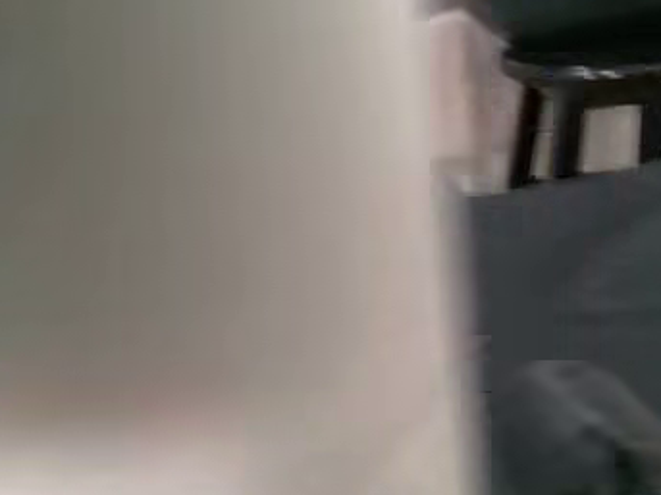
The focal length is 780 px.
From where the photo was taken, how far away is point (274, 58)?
0.064 meters

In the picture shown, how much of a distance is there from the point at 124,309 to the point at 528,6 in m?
0.880

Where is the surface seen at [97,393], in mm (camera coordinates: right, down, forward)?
(-17, 11, 55)

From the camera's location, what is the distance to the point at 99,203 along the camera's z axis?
53 mm

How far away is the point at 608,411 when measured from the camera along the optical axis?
6.9cm

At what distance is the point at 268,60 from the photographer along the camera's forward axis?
63mm

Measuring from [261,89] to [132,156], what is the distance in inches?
0.57

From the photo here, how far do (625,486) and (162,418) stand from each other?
36mm

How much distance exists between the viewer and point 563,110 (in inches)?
36.79

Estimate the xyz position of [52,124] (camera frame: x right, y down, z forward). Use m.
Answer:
(-0.019, -0.008, 0.051)

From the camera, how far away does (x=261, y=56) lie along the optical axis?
0.203 feet

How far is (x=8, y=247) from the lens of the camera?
53mm

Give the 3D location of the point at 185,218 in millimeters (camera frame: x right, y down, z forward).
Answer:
(-10, -2, 55)

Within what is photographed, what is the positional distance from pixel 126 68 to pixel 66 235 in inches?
0.48

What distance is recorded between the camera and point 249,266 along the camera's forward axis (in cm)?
6.1

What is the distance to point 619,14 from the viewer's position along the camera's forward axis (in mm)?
879

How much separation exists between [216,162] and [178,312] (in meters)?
0.011
